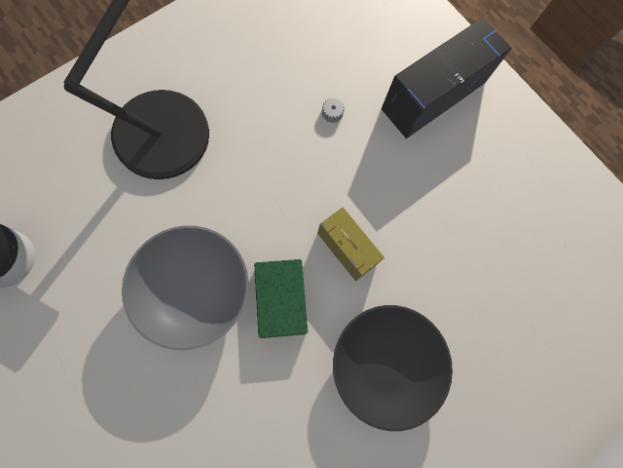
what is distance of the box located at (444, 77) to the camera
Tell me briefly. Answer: Close to 60.1 centimeters.
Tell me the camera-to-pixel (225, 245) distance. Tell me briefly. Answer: Roughly 57.7 centimeters from the viewpoint.
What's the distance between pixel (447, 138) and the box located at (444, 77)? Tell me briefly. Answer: They're about 10.3 centimeters apart.
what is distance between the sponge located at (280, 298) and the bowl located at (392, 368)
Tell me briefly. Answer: Roughly 17.1 centimeters in a straight line.
